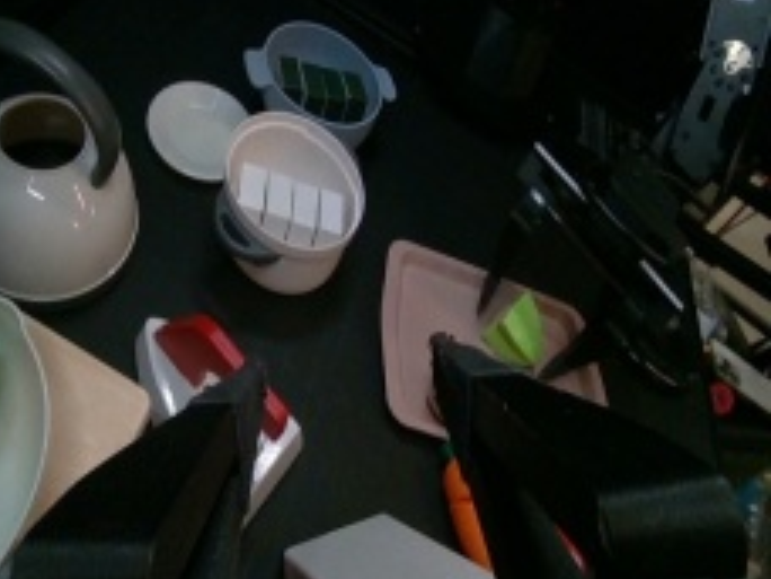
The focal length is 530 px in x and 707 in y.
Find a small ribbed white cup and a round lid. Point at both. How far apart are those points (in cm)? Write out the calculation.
Small ribbed white cup: pixel (289, 194), depth ≈ 41.6 cm
Round lid: pixel (197, 126), depth ≈ 47.1 cm
Offset across the image ≈ 10.1 cm
Depth offset = 47.1 - 41.6 = 5.5 cm
Total distance = √(offset across the image² + depth offset²) = √(10.1² + 5.5²) = 11.5 cm
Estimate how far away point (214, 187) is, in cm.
44.6
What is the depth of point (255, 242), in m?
0.38
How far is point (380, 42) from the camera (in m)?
0.64
